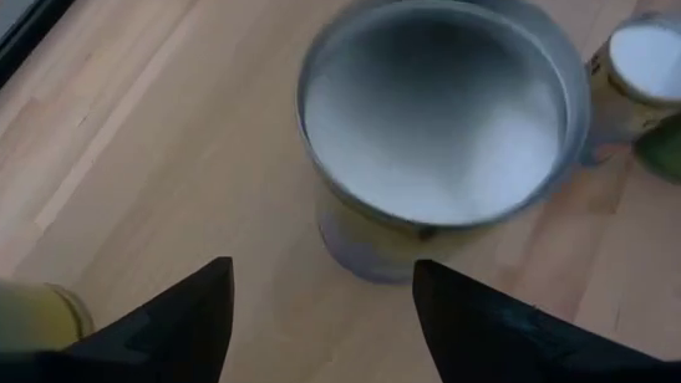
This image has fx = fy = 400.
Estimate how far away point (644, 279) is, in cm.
30.5
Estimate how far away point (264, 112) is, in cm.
21.0
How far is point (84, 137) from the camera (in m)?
0.391
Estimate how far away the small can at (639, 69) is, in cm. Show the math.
Physical size ≈ 8.3 cm
Edge pixels: (635, 140), (643, 15)
Apparent size = √((643 - 635)² + (140 - 15)²) = 125 px
Distance from the camera = focal length · physical size / apparent size = 400 · 8.3 / 125 = 26.6 cm
